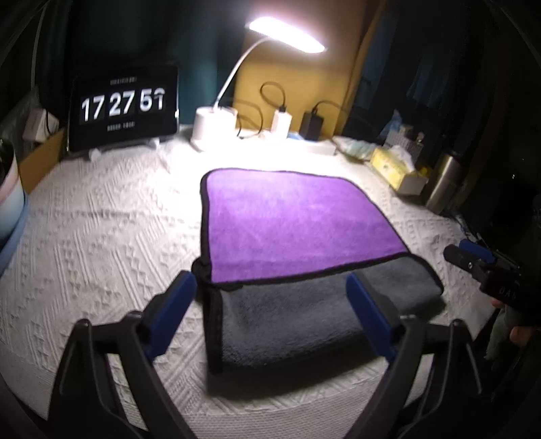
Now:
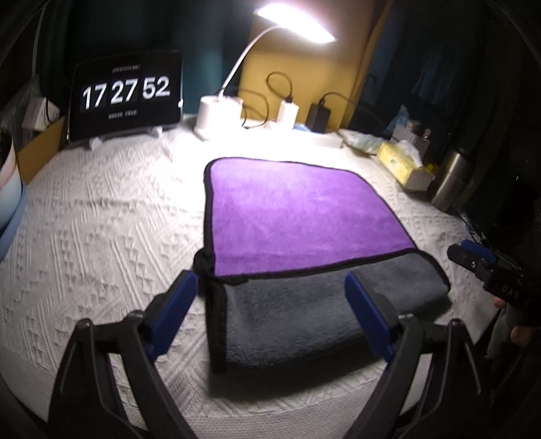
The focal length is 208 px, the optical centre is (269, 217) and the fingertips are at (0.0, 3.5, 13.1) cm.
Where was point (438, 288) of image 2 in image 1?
[431, 291]
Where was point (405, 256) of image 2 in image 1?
[397, 260]
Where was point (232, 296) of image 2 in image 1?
[228, 301]
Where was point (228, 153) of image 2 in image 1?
[223, 164]
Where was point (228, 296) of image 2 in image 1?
[224, 301]
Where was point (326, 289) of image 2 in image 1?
[318, 294]
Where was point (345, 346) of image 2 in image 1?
[335, 347]
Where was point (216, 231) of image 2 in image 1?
[213, 240]
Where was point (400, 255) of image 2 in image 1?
[392, 259]
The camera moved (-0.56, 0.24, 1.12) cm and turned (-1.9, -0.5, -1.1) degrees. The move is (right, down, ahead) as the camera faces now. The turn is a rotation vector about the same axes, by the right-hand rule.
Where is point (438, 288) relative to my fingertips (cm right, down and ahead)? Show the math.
In image 1: (431, 291)
Lens distortion: too large to triangulate
Depth: about 19.1 cm
Right of the camera: about 22.1 cm
Down from the camera: about 9.3 cm
From the fingertips = (right, down, depth) - fingertips = (22.1, 9.3, 19.1) - (0.0, 3.5, 13.1) = (22.1, 5.8, 6.0) cm
Between the fingers? no
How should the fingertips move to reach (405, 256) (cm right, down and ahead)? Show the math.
In image 1: (397, 260)
Lens distortion: too large to triangulate
Depth: about 23.7 cm
Right of the camera: about 18.7 cm
Down from the camera: about 5.3 cm
From the fingertips = (right, down, depth) - fingertips = (18.7, 5.3, 23.7) - (0.0, 3.5, 13.1) = (18.7, 1.8, 10.6) cm
Between the fingers? no
